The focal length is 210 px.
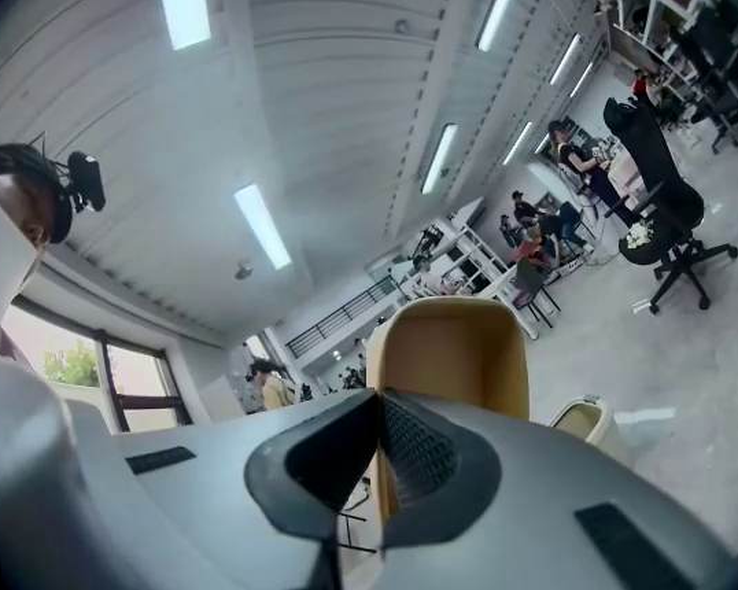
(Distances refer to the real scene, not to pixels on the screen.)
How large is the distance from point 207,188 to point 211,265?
94.9cm

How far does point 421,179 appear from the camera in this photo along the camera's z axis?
2995 mm

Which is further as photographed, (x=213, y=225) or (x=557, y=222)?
(x=557, y=222)

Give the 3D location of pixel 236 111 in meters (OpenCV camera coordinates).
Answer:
(-0.967, -1.280, 1.039)

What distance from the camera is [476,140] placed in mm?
2979

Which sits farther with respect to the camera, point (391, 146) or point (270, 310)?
point (270, 310)

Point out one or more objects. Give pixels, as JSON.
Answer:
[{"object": "container", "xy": [457, 351]}, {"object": "bin", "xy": [590, 421]}]

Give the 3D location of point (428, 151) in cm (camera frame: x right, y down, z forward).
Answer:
(85.4, -209.2, 257.7)

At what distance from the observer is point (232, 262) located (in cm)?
221.5

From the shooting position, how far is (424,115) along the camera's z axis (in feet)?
6.35

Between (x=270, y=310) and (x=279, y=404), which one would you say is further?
(x=270, y=310)

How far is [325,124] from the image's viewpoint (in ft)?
5.13

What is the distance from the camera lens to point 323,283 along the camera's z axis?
3.79m

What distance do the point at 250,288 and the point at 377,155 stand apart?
2.51 m

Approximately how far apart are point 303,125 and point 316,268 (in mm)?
2341

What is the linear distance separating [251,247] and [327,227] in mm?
1074

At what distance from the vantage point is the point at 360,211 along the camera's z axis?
3.05 meters

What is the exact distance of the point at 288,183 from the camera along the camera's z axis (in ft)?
6.19
